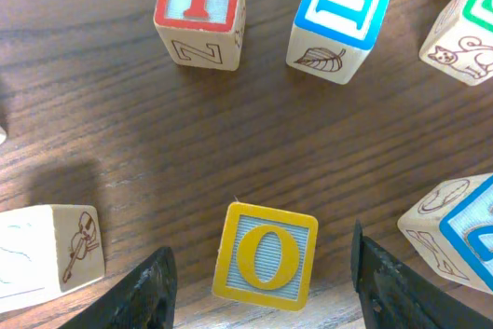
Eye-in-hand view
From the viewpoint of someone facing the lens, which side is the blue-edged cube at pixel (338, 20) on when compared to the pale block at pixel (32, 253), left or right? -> left
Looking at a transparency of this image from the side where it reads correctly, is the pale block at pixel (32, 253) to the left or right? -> left
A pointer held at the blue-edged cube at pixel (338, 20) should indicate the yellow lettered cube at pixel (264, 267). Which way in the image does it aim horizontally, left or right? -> left
